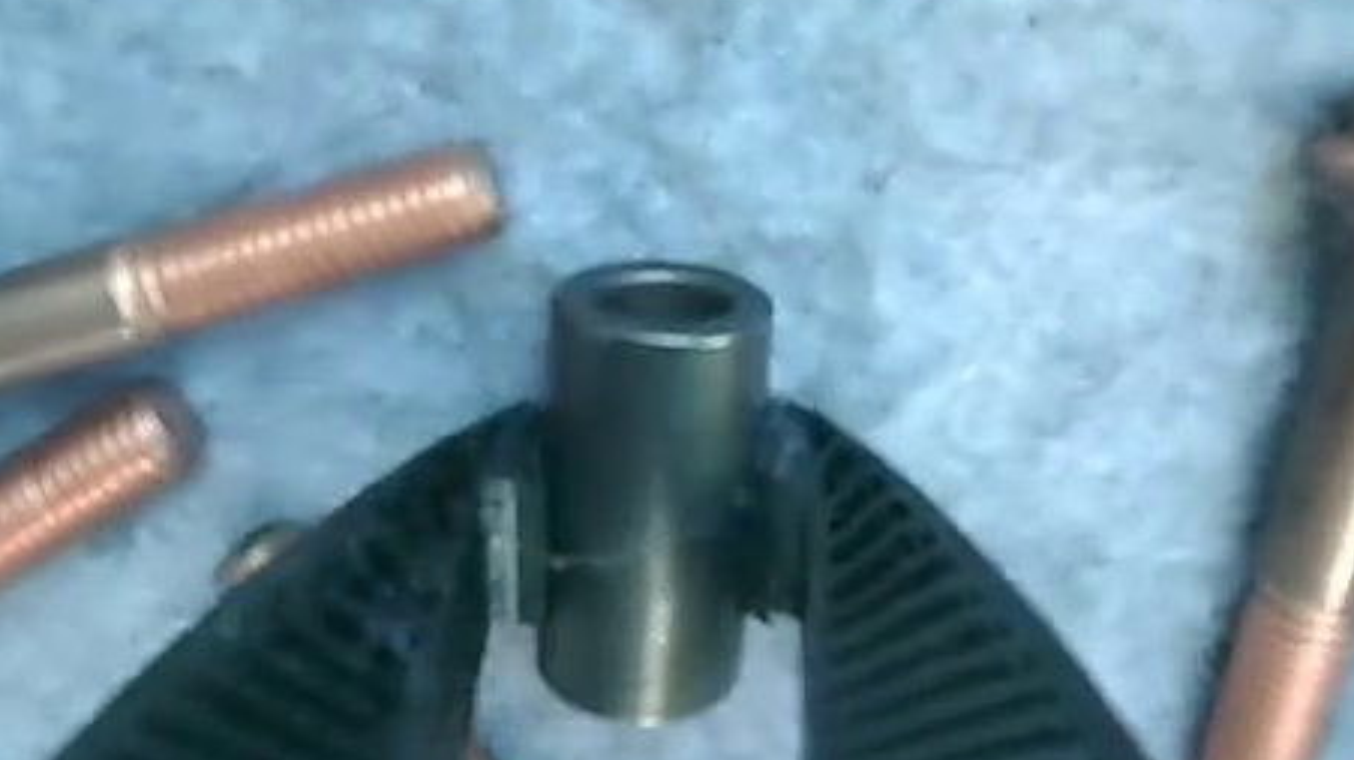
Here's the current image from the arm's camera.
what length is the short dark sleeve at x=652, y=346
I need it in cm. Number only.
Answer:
4
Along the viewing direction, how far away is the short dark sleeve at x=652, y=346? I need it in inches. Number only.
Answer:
4
